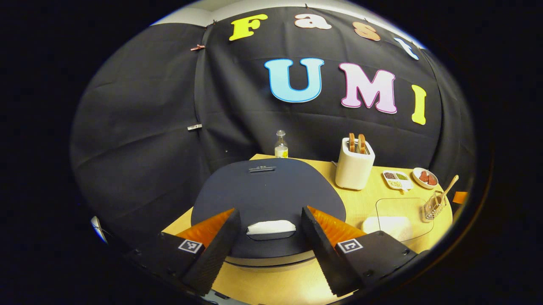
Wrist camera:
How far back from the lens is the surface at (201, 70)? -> About 69.1 centimetres
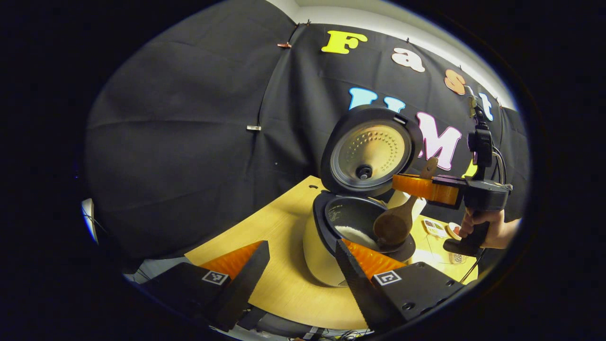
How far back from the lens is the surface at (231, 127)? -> About 70.0 centimetres
